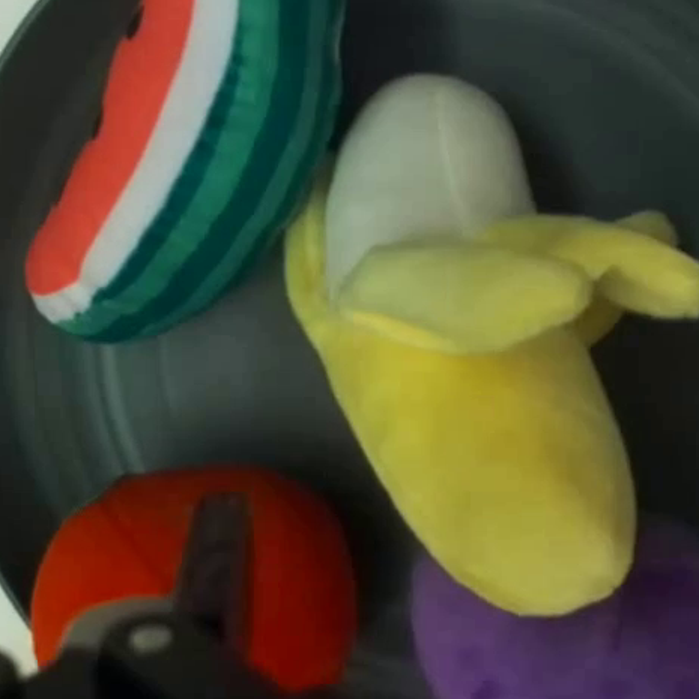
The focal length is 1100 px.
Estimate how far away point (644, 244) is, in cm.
20.5
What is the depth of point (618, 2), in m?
0.252
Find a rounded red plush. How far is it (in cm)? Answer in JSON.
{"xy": [116, 546], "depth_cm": 26.0}
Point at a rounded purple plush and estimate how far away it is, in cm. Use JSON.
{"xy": [623, 686], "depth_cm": 23.5}
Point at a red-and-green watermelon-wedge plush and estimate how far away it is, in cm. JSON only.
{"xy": [196, 163], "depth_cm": 22.4}
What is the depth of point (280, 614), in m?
0.258
